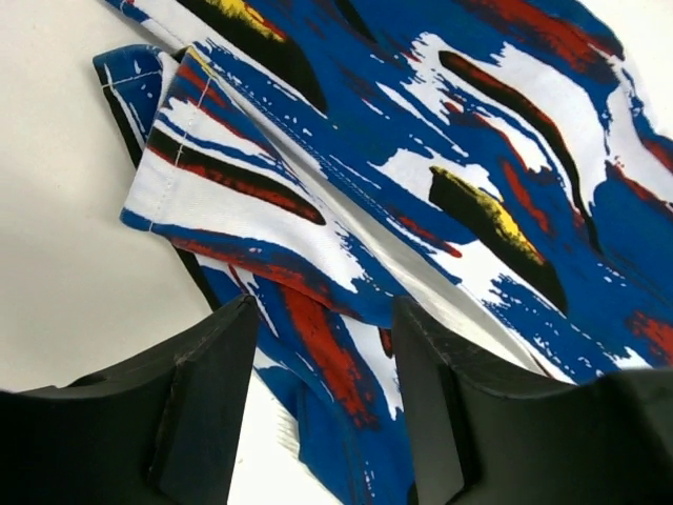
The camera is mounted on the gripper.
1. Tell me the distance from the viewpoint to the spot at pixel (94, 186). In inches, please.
~8.3 inches
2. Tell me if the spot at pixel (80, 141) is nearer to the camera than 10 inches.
yes
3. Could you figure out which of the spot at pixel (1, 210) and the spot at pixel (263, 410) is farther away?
the spot at pixel (263, 410)
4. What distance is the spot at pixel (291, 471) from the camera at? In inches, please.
~10.2 inches
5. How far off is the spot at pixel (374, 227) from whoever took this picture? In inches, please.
~9.4 inches
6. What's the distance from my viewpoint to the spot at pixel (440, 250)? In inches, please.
~9.3 inches
